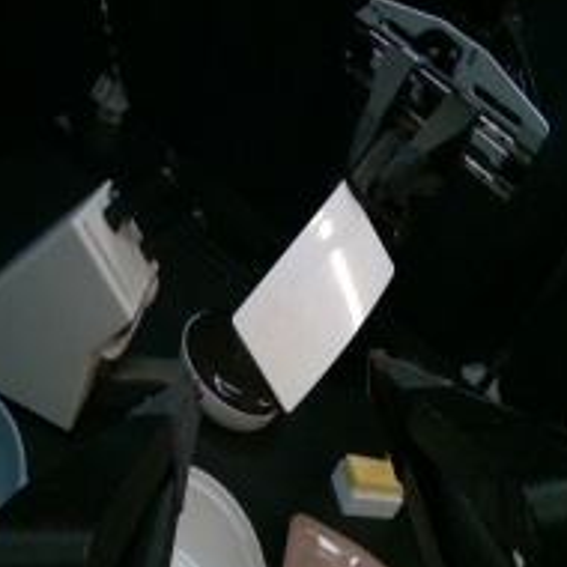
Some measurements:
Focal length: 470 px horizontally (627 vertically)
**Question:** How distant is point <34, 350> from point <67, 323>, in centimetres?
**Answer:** about 3 cm

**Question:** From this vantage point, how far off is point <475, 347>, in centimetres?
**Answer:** about 88 cm

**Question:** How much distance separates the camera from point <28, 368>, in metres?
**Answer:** about 0.34 m

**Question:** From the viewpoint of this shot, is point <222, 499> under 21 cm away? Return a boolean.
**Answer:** false

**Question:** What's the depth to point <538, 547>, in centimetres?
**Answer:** about 7 cm

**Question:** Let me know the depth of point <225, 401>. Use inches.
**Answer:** about 18 in

